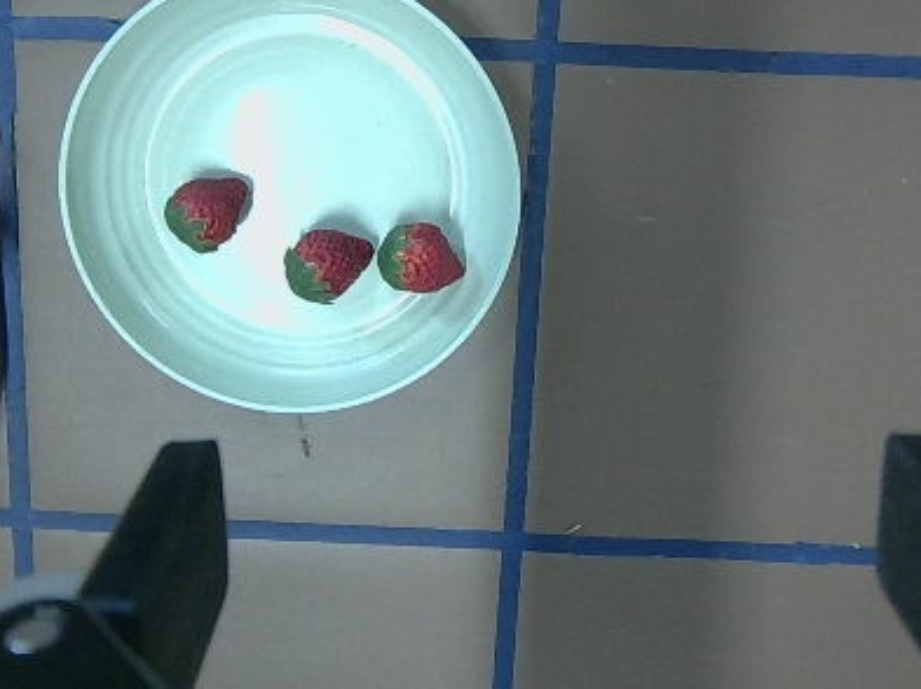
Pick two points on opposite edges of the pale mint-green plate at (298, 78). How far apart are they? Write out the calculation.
True size ≈ 19.7 cm
Edges: (59, 187), (519, 187)
Size in the image = 519 − 59 = 460 px
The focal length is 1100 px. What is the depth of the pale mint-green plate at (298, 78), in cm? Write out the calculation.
Distance from the camera = focal length × true size ÷ size in the image = 1100 × 19.7 ÷ 460 = 47.1 cm
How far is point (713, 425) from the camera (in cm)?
51.8
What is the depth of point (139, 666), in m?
0.101
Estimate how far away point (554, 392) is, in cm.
51.5
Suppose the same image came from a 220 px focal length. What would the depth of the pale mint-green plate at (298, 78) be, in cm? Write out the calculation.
Distance from the camera = focal length × true size ÷ size in the image = 220 × 19.7 ÷ 460 = 9.4 cm
